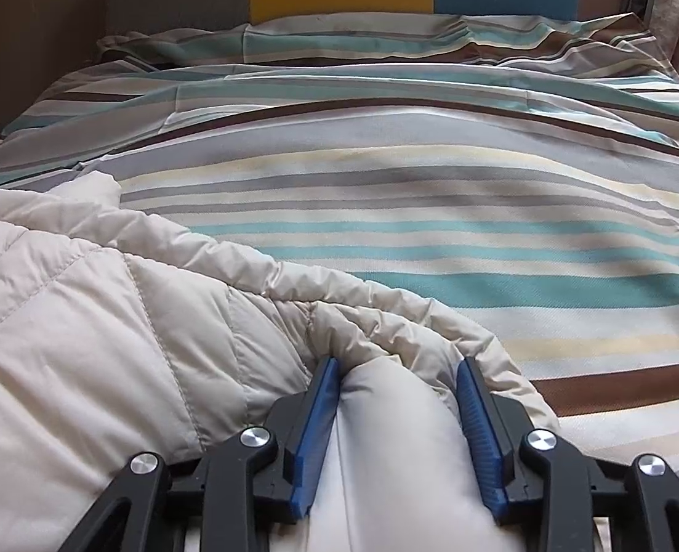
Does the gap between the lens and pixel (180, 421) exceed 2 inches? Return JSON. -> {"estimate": true}
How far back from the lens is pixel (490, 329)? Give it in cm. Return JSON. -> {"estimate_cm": 13.1}
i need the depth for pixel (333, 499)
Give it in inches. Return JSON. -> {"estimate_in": 3.3}
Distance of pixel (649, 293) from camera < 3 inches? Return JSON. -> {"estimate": false}
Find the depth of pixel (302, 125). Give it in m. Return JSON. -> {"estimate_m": 0.243}
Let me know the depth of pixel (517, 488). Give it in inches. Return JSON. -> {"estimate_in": 2.5}
